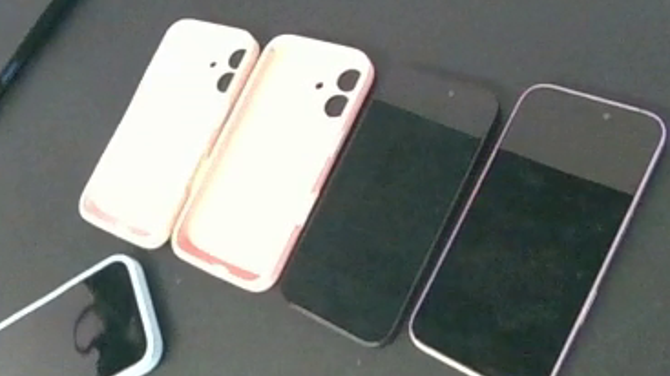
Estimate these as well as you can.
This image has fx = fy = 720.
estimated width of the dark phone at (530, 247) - 7.2cm
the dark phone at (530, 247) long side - 14.9cm
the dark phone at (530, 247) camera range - 33.9cm
